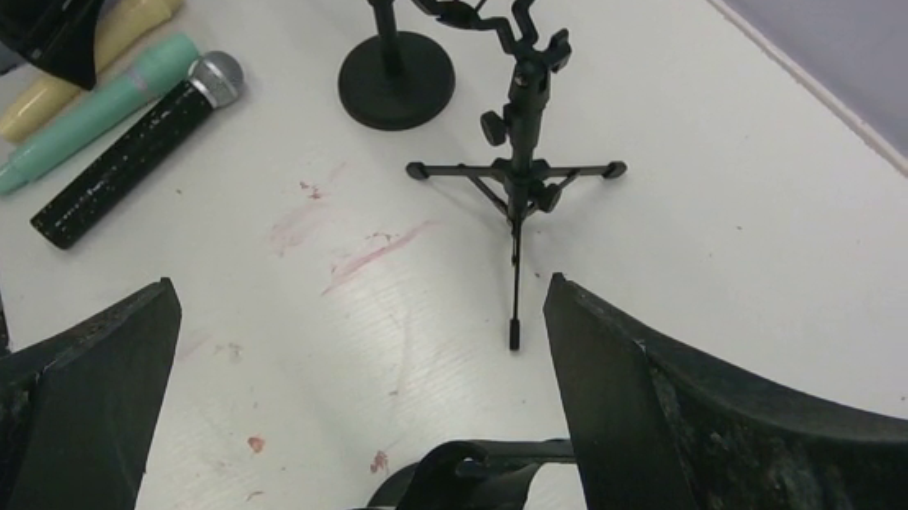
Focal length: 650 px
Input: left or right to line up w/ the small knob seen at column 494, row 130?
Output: right
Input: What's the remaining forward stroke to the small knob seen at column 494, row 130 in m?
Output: around 0.209 m
